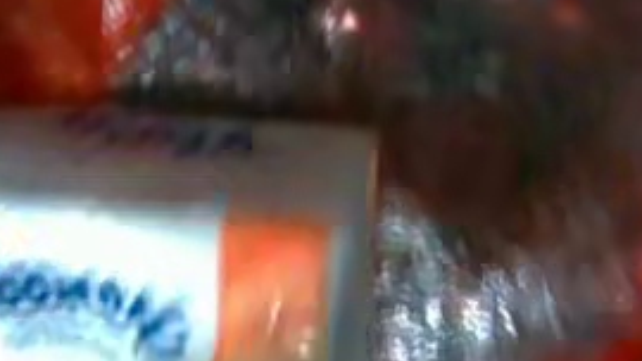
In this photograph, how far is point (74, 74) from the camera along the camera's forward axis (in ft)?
0.330

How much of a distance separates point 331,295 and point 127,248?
2.1 cm

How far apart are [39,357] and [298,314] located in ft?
0.095

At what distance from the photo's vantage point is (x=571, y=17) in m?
0.106

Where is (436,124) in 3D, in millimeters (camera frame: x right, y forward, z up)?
(16, 111, 8)

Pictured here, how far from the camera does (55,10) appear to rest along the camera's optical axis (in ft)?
0.320

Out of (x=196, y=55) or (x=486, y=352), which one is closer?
(x=196, y=55)

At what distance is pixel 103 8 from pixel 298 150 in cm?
3.2

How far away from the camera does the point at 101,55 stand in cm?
10.0

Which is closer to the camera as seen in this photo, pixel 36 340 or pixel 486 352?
pixel 36 340

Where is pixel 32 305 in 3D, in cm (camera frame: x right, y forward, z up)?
(-3.1, 7.8, -1.3)

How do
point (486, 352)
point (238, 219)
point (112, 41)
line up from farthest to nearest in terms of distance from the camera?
point (486, 352) > point (112, 41) > point (238, 219)

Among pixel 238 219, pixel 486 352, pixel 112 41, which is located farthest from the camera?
pixel 486 352

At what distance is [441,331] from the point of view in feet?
0.410

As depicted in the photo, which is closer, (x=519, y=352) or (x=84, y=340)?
(x=84, y=340)

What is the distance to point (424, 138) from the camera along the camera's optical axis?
112 mm

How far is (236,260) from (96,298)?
0.015 meters

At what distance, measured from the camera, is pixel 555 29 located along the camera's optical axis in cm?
10.6

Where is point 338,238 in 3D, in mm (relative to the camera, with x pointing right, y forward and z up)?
(2, 77, -6)

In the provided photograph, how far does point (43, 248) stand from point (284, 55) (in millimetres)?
42

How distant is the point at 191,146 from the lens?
9.1 cm

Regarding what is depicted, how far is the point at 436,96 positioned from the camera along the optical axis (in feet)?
0.358
